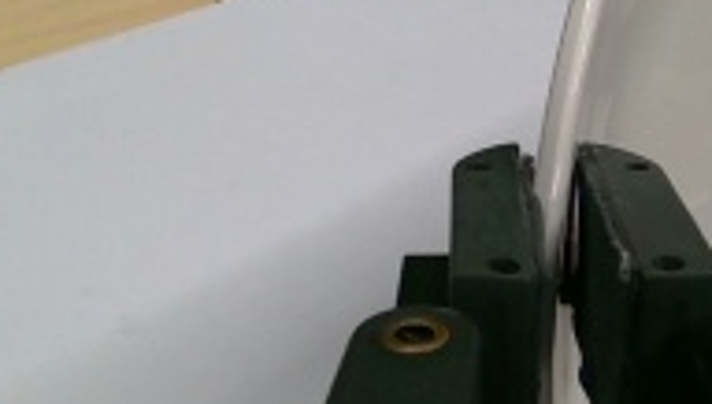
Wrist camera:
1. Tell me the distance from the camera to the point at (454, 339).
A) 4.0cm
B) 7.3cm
B
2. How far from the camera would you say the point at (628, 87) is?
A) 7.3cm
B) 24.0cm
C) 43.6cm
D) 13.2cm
D
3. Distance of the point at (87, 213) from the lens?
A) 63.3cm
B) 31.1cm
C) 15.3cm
B
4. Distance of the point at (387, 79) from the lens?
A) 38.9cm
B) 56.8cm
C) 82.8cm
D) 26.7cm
A
